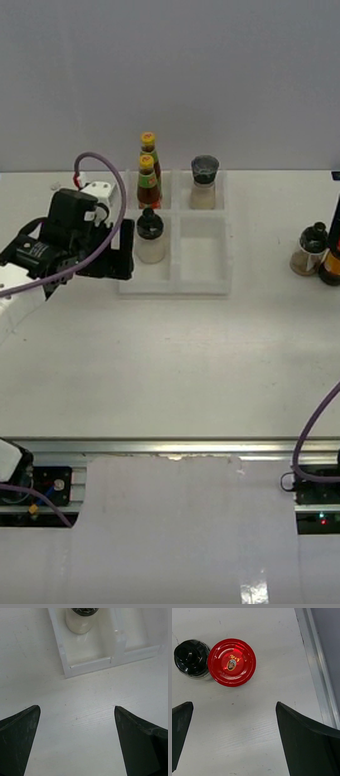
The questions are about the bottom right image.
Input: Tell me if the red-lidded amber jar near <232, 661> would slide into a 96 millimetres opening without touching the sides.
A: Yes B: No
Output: A
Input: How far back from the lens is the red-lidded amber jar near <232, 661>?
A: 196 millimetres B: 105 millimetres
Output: A
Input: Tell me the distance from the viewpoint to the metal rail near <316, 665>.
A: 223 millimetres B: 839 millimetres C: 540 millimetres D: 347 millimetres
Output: D
